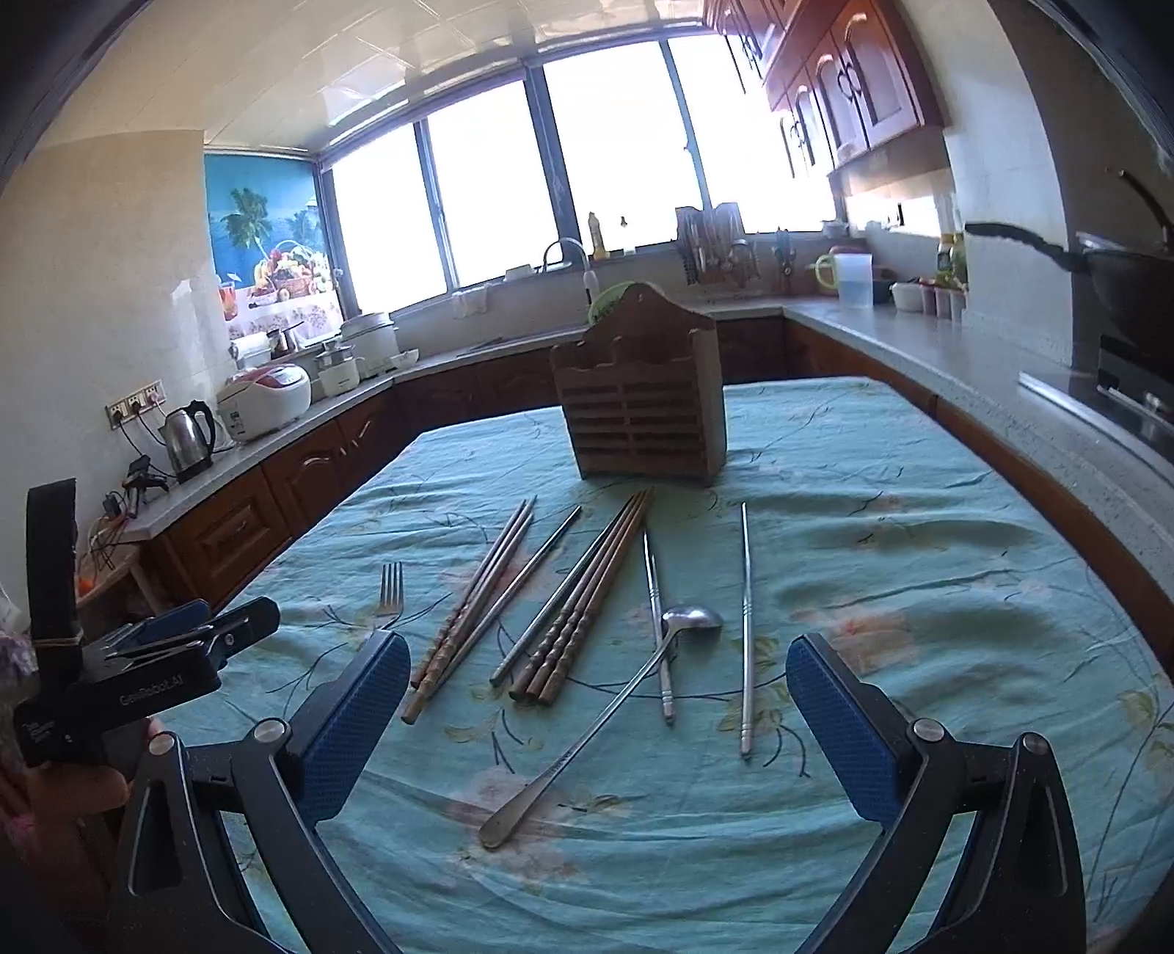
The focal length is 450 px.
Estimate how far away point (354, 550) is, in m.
0.39
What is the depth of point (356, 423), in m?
1.28
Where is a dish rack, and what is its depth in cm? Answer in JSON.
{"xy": [642, 402], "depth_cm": 36.4}
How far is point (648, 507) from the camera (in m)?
0.36
